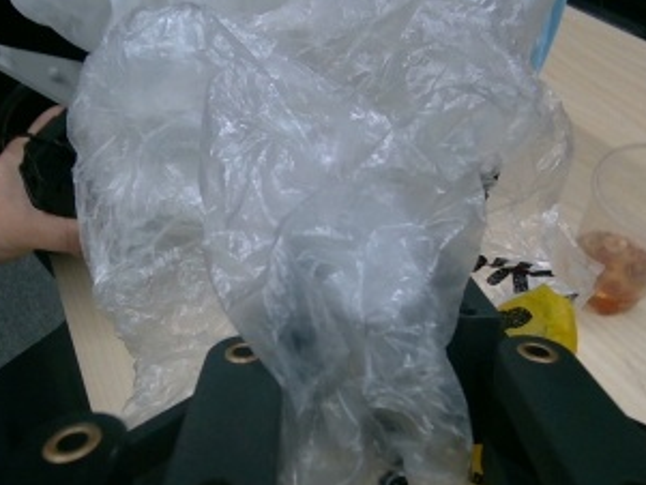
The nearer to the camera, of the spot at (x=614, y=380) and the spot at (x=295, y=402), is the spot at (x=295, y=402).
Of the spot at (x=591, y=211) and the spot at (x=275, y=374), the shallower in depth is the spot at (x=275, y=374).
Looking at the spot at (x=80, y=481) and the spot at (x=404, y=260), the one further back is the spot at (x=404, y=260).
